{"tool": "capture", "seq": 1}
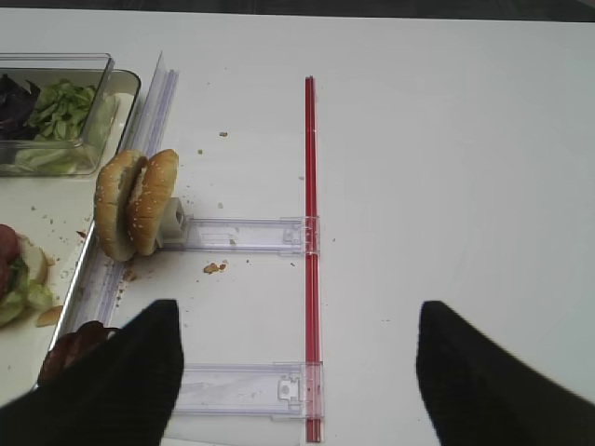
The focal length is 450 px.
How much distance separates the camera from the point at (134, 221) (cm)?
approximately 33.7 cm
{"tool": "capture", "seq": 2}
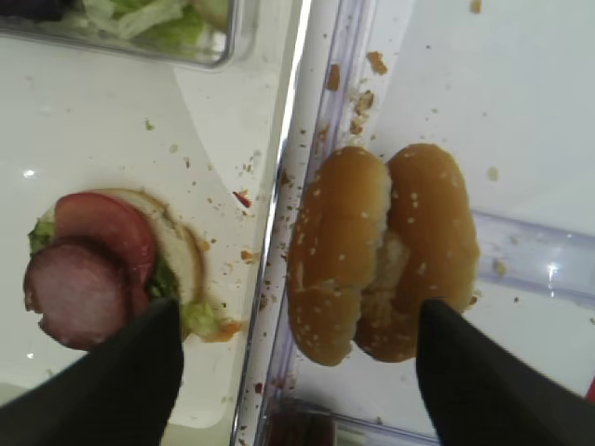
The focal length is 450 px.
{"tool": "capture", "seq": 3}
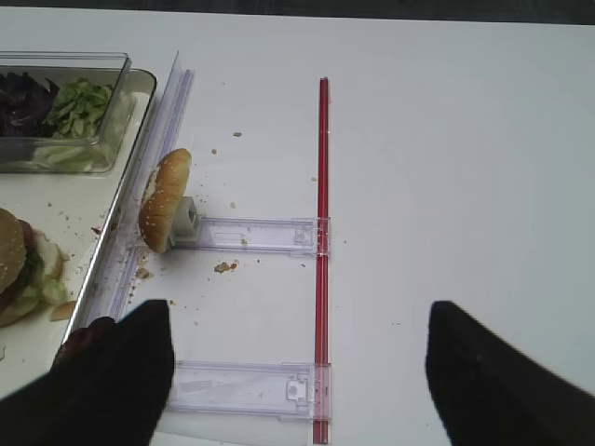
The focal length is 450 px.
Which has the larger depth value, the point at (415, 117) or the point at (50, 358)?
the point at (415, 117)
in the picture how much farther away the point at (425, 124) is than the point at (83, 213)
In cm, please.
approximately 7.9 cm
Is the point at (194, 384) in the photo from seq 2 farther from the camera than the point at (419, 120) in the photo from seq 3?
no
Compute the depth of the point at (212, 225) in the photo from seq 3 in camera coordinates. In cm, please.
approximately 41.7 cm
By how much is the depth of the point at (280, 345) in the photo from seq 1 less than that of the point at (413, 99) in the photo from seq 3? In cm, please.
17.3 cm
